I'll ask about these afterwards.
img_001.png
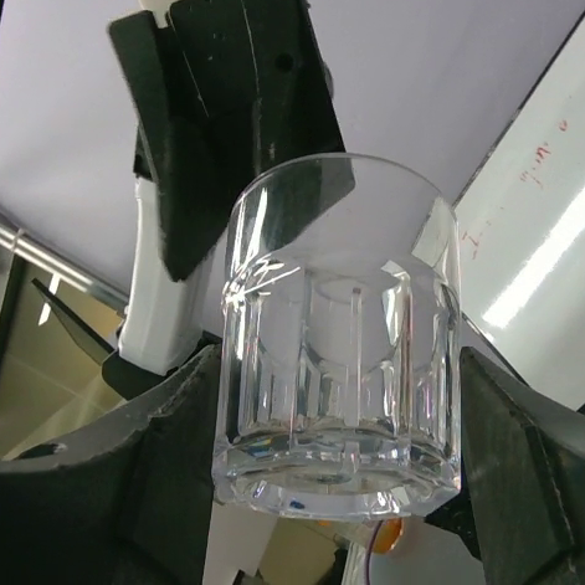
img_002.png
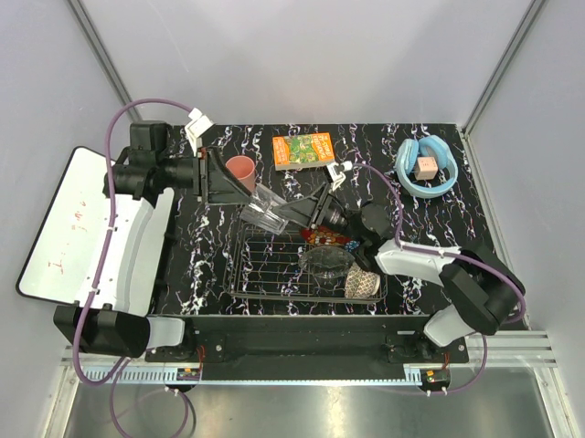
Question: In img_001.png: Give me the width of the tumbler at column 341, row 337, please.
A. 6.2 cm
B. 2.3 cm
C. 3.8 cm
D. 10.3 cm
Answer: A

